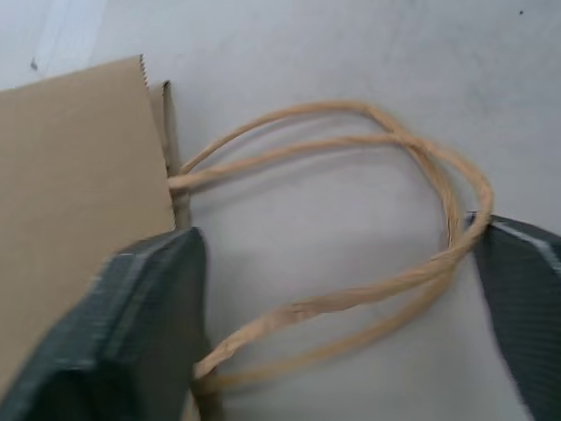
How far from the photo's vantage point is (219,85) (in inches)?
6.73

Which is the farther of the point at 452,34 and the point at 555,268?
the point at 452,34

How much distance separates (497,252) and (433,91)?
0.068m

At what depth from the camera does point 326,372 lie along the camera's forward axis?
0.107 m

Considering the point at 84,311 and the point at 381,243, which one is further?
the point at 381,243

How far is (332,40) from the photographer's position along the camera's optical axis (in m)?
0.160

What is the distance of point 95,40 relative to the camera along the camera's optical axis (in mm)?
237

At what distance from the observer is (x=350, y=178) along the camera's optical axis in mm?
131

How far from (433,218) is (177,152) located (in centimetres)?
9.6

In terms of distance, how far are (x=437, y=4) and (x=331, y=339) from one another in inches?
4.74

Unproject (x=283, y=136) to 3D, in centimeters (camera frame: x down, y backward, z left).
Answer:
(-2.6, -14.8, -0.1)

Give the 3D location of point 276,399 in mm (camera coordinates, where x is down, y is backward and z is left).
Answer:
(48, -108, 1)

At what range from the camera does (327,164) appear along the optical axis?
0.447 feet

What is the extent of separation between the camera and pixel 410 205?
0.395 feet

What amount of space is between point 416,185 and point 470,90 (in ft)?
0.121

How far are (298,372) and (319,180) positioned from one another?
5.8 centimetres

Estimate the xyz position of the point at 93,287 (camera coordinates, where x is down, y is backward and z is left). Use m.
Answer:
(0.012, -0.066, 0.029)

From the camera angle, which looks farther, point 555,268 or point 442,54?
point 442,54

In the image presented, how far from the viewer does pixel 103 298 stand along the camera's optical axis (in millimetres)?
63

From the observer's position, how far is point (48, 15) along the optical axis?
0.902 feet
